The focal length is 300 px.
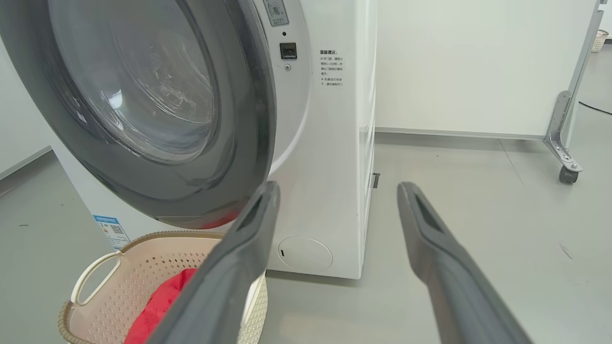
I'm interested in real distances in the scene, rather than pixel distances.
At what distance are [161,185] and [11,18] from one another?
1.005 feet

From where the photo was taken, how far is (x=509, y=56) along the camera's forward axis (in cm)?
81.6

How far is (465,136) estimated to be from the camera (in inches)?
39.51

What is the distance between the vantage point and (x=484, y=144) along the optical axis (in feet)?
3.432

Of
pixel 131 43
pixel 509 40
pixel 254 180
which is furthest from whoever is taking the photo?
pixel 509 40

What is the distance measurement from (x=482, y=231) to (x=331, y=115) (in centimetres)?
54.1

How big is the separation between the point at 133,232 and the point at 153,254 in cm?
10.7

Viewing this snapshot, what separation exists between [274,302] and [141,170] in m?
0.339

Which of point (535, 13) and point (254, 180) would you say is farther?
point (535, 13)

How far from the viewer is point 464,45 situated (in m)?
0.834

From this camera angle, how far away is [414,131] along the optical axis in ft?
3.394

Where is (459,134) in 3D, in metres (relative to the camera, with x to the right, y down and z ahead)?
(0.527, -0.127, 1.003)

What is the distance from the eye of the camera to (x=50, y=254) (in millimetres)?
769

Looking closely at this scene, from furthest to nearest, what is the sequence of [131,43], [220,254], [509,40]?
[509,40] → [131,43] → [220,254]

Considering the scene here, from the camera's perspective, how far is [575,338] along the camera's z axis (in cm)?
47.3

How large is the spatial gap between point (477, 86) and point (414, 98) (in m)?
0.190

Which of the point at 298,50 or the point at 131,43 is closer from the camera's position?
the point at 298,50

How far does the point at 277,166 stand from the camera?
47.0cm

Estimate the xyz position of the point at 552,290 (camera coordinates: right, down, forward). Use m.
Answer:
(0.479, 0.233, 0.553)

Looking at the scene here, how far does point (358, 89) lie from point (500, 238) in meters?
0.556

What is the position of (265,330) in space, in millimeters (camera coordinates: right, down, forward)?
(-72, 283, 549)

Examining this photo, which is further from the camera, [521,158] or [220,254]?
[521,158]

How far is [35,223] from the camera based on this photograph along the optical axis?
0.877 m
